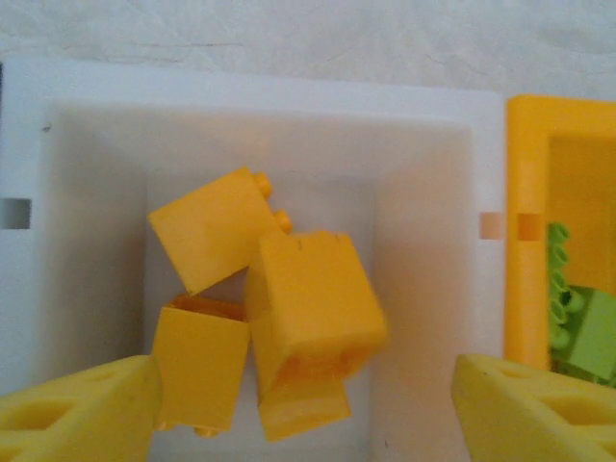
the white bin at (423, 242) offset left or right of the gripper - right by 3.8 cm
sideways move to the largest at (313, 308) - right by 0.2 cm
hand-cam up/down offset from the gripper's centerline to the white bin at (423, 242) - up by 1.6 cm
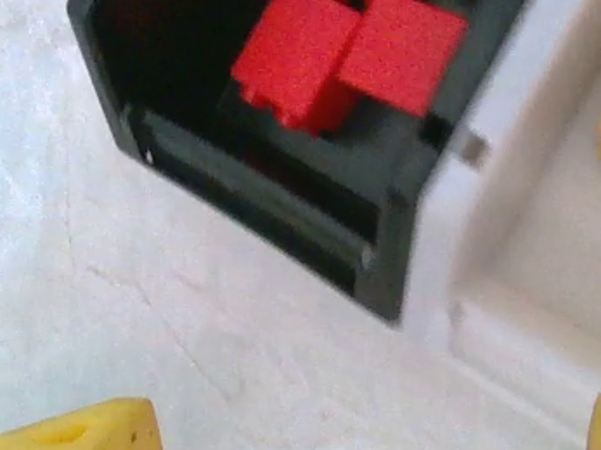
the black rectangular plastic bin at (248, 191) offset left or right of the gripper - left by 3.7 cm
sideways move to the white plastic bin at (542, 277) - right by 5.6 cm
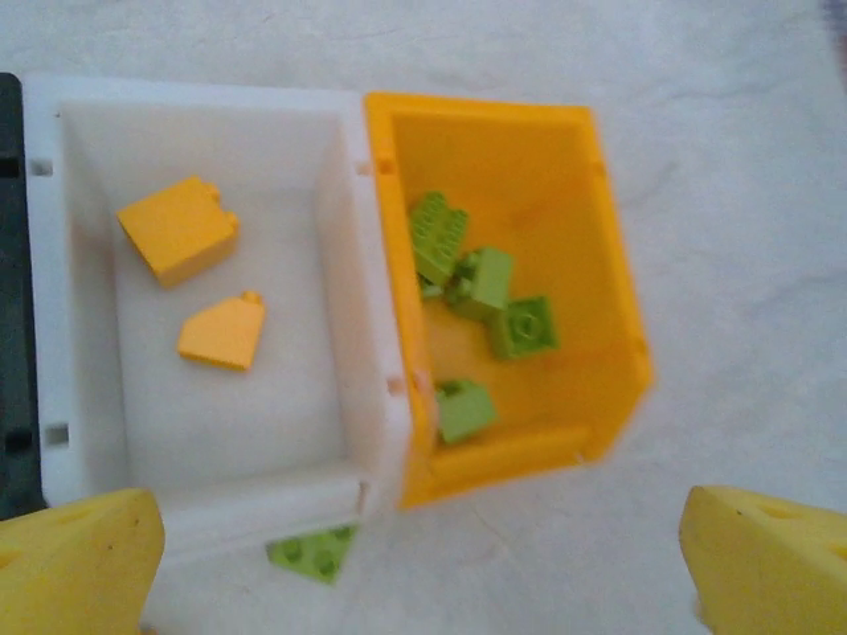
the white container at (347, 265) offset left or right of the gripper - left by 3.0 cm
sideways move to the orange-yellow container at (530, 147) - right by 5.9 cm
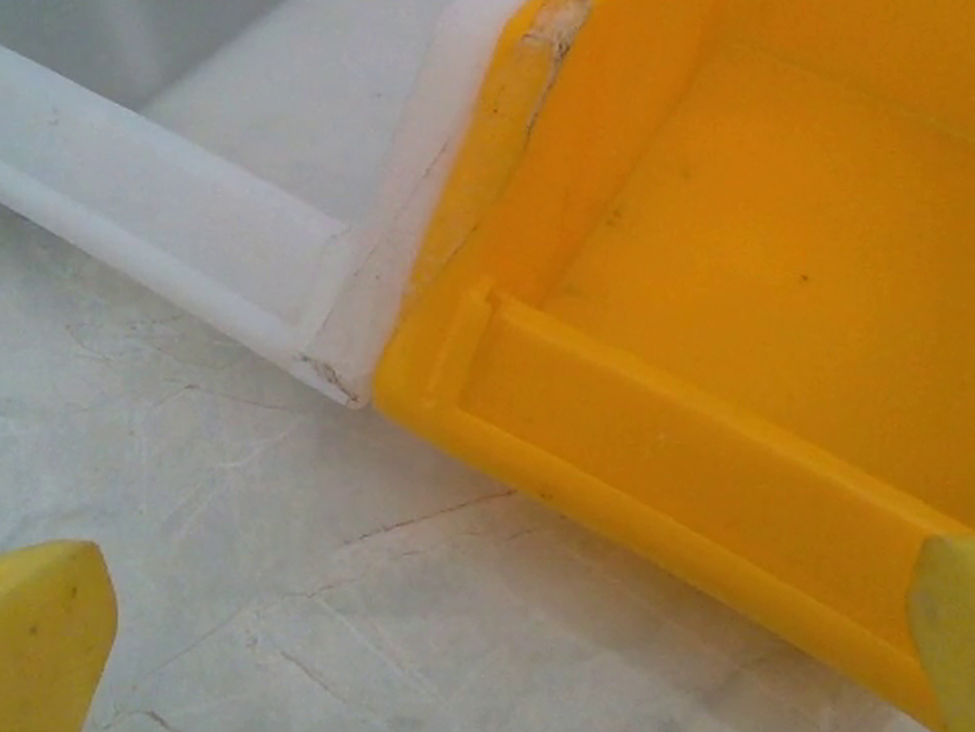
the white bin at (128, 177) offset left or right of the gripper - left by 6.9 cm
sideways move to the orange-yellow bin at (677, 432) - right by 2.6 cm
